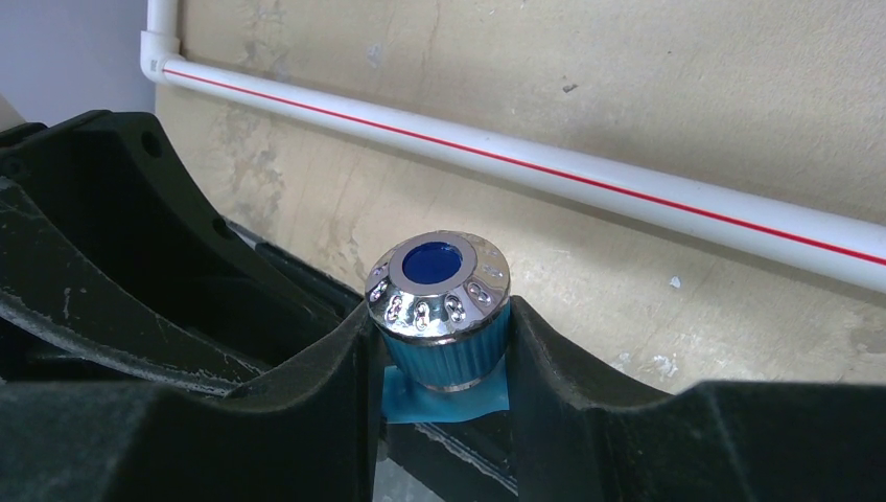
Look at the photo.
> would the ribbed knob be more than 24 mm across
yes
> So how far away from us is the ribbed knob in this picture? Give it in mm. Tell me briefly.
I'd estimate 113 mm.
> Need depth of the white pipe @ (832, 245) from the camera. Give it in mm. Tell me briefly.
The white pipe @ (832, 245) sits about 176 mm away.
